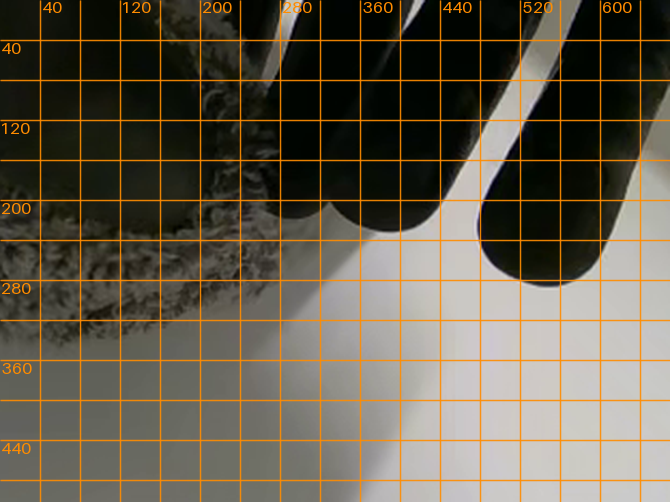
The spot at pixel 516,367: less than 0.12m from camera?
No.

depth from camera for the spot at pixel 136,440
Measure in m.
0.163m.

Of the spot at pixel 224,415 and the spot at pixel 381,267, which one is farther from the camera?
The spot at pixel 381,267.

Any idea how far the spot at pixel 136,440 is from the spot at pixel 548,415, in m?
0.150m.

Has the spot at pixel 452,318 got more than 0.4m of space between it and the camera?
No.

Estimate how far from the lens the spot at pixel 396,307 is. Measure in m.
0.260m.

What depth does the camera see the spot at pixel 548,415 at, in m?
0.269m.

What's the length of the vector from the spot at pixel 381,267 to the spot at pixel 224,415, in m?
0.103m.

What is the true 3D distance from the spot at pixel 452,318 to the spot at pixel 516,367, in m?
0.026m.

